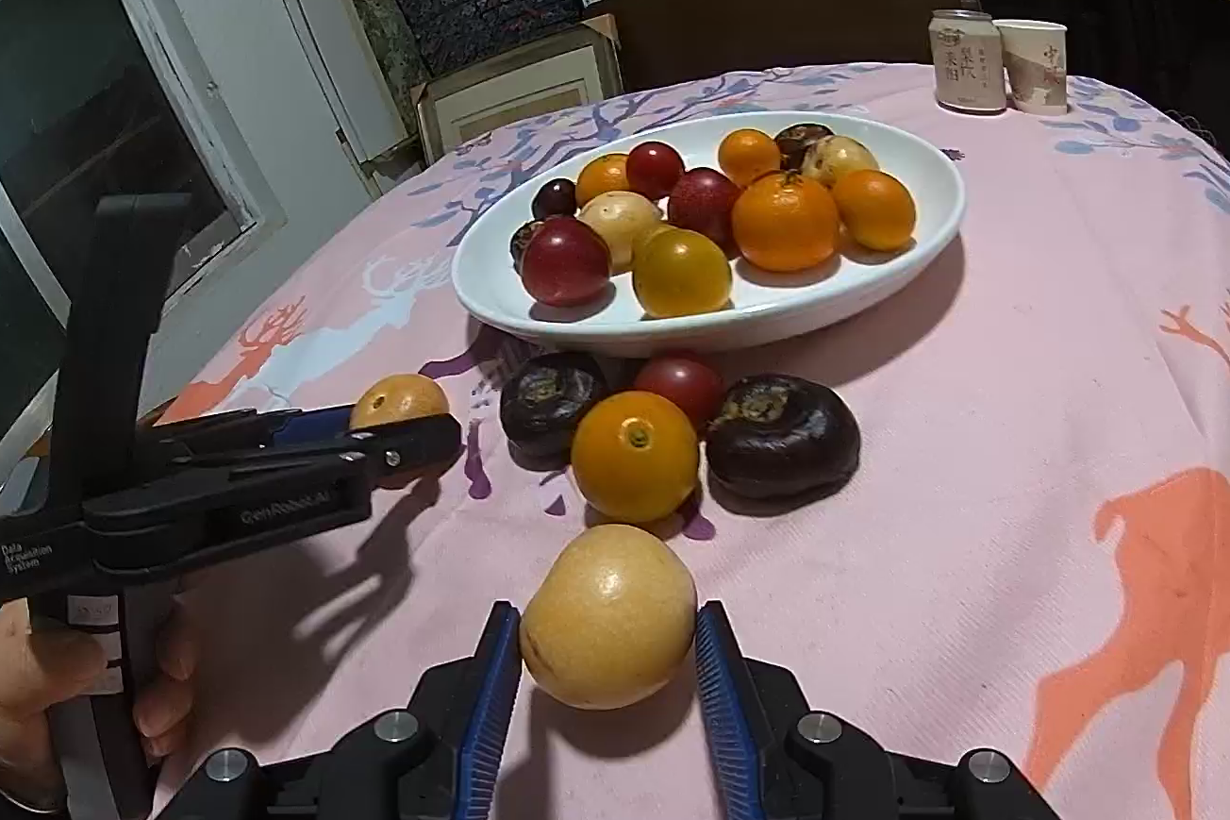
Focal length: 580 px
Quick check: width of the pale yellow round fruit at [606, 617]?
A: 6 centimeters B: 3 centimeters
-> B
Give me the range from the camera to the pale yellow round fruit at [606, 617].
A: 6 centimeters B: 11 centimeters
-> B
